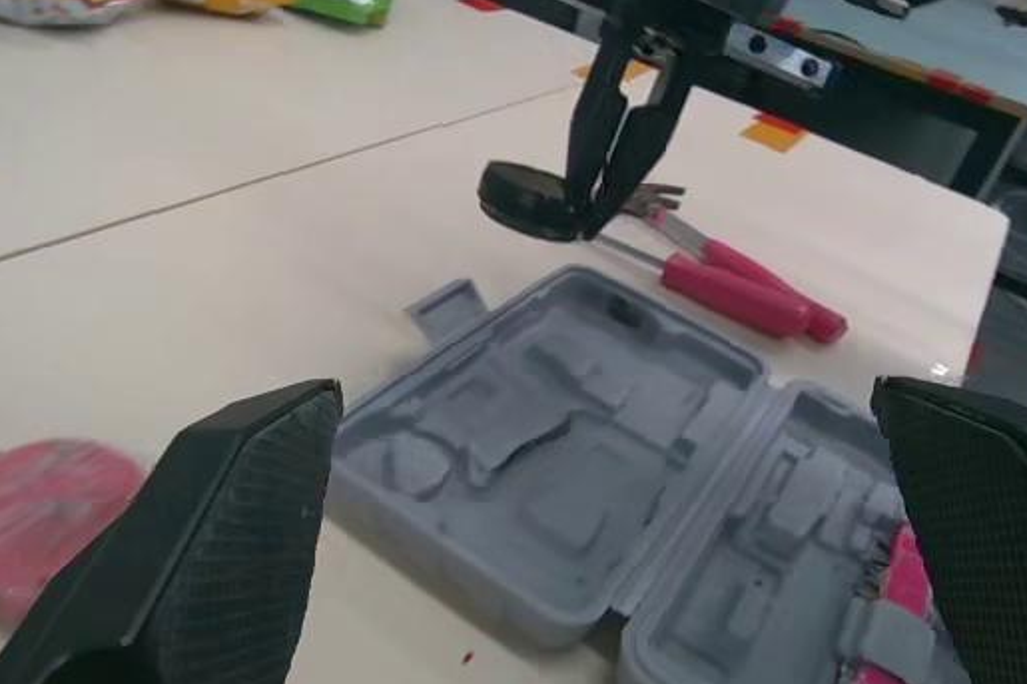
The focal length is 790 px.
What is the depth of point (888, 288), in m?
0.529
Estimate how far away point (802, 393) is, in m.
0.369
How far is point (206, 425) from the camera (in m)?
0.078
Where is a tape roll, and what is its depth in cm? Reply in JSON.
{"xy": [529, 200], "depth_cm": 31.1}
